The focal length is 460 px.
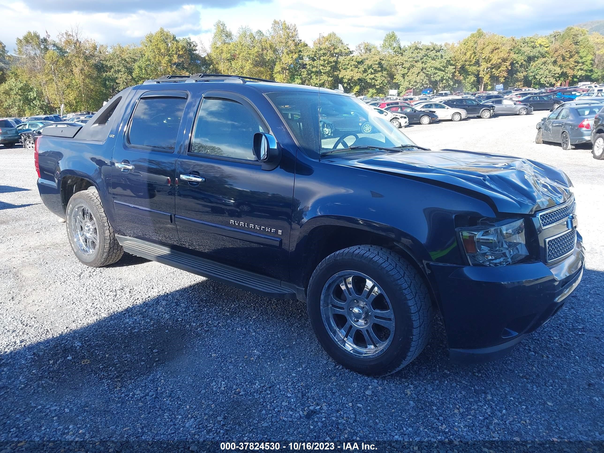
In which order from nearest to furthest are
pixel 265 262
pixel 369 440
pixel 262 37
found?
pixel 369 440, pixel 265 262, pixel 262 37

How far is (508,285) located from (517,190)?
0.62 metres

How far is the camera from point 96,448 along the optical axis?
2410 mm

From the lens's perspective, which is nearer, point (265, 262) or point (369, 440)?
point (369, 440)

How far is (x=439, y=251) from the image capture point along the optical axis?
8.69 ft

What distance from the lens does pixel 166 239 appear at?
4203mm

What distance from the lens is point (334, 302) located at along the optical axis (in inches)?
123

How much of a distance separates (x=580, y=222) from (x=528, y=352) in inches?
162

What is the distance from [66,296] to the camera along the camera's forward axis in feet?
14.4

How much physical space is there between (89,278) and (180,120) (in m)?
2.06

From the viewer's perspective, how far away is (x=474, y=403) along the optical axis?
9.10 ft

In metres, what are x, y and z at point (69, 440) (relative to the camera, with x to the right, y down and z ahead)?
(-1.25, 1.15, 2.48)

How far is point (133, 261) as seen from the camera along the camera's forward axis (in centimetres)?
538

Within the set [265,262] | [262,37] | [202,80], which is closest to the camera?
[265,262]

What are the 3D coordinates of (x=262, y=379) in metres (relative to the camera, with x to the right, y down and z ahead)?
(-0.26, 1.01, 3.04)

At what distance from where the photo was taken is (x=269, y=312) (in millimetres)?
4031

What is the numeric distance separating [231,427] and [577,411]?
1977mm

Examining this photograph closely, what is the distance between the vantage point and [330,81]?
509cm

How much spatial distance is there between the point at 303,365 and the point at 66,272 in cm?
318

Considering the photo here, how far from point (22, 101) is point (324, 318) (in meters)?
56.1

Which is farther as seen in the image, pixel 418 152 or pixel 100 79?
pixel 100 79

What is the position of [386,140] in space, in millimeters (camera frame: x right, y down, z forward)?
(733, -754, 4035)

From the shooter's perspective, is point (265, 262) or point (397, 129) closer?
point (265, 262)
